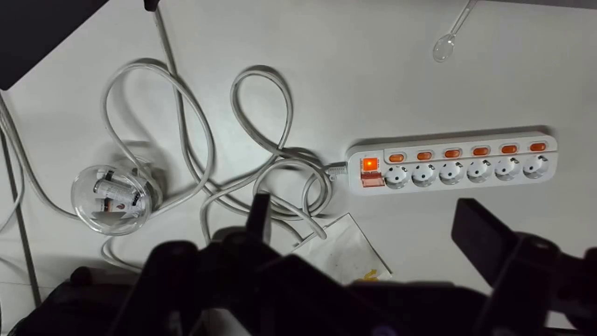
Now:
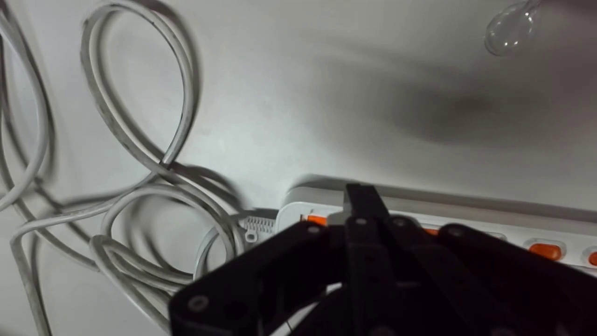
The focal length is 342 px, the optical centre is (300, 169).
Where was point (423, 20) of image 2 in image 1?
[402, 51]
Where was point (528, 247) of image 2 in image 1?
[472, 151]
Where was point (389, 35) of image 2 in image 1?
[386, 61]
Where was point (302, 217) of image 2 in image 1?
[361, 160]
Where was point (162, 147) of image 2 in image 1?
[275, 141]
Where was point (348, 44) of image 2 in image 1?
[367, 69]
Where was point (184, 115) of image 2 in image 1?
[288, 121]
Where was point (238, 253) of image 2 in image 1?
[328, 187]
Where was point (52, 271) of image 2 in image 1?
[217, 226]
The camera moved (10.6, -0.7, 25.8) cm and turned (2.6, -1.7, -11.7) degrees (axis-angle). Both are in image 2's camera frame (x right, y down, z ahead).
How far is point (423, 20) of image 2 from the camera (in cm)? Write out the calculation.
Same point in image 1: (402, 51)
Lens distortion: small
Without the rotation = (402, 51) rotated by (-2.6, 1.7, 11.7) degrees = (432, 91)
Disparity in y = 91 - 20 = 71 px
Pixels from centre = 91 - 169 = -78 px
Depth = (focal length * move down - pixels from centre * move ahead) / disparity = (342 * (-0.7) - (-78) * 25.8) / 71 = (-239.4 - (-2012.4)) / 71 = 1773 / 71 = 25.0 cm
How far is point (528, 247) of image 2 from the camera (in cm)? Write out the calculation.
Same point in image 1: (472, 151)
Lens distortion: small
Without the rotation = (472, 151) rotated by (-2.6, 1.7, 11.7) degrees = (484, 203)
Disparity in x = 484 - 528 = -44 px
Pixels from centre = 484 - 300 = 184 px
Depth = (focal length * move right - pixels from centre * move ahead) / disparity = (342 * 10.6 - 184 * 25.8) / (-44) = (3625.2 - 4747.2) / (-44) = -1122 / (-44) = 25.5 cm
